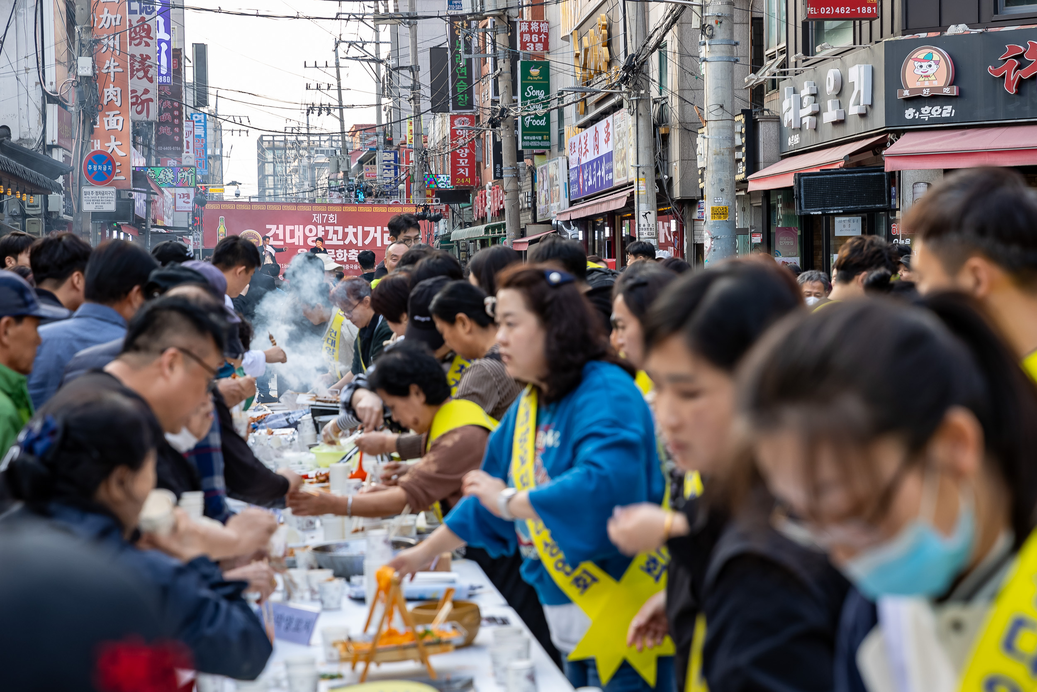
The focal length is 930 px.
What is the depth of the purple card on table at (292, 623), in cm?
322.7
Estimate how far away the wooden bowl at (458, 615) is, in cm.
319.1
